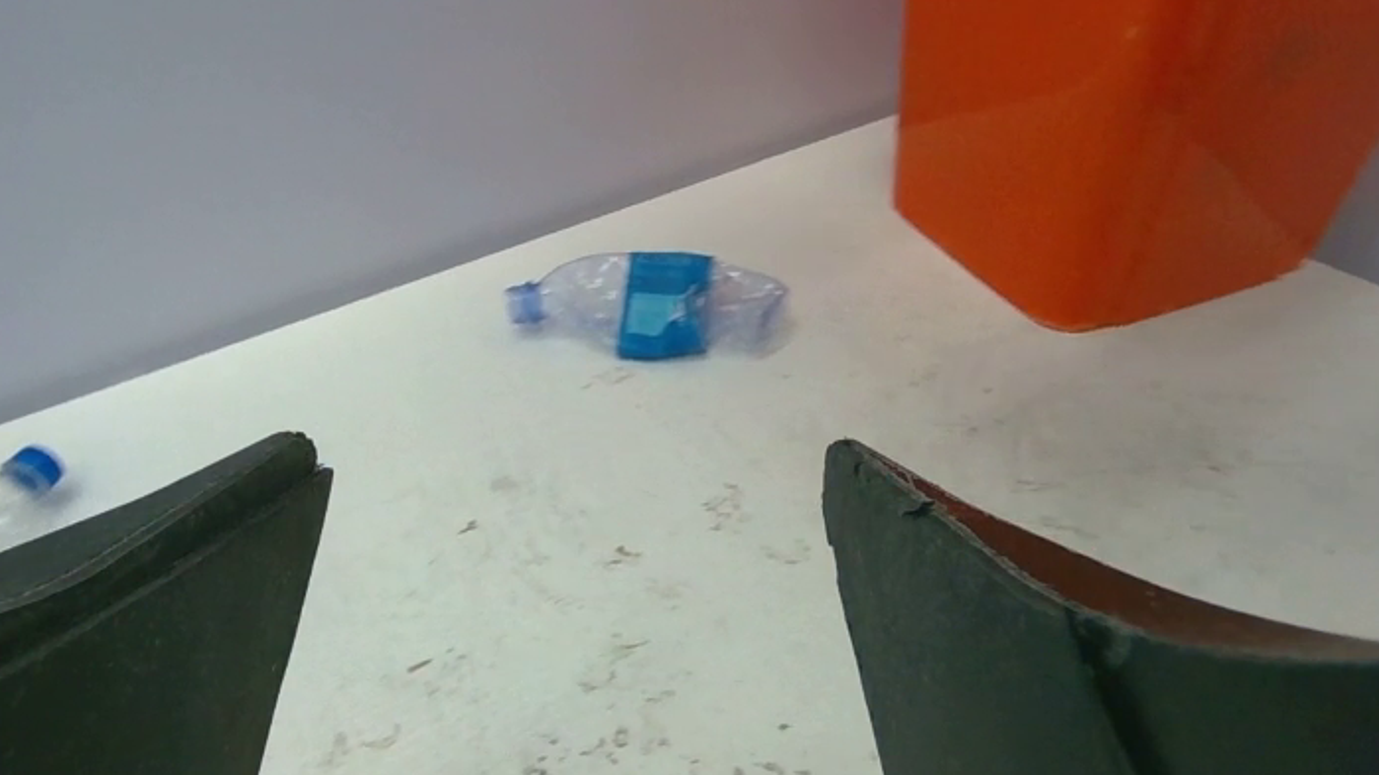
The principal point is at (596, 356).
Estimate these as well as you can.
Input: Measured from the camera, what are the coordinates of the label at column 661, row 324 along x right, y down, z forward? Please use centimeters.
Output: 4.6, -2.2, 61.3
